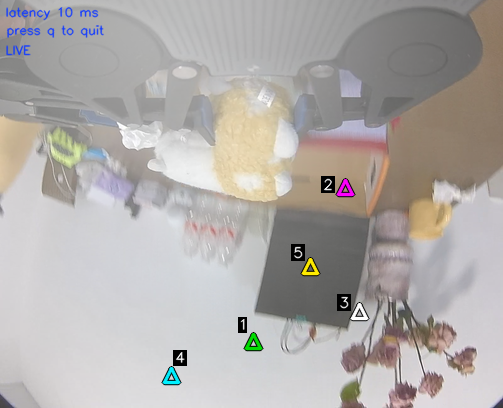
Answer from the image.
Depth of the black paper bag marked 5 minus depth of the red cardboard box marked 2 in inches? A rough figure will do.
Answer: about 4in
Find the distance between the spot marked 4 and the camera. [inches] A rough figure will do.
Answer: about 24in
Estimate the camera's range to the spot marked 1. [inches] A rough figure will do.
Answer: about 24in
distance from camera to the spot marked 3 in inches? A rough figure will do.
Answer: about 23in
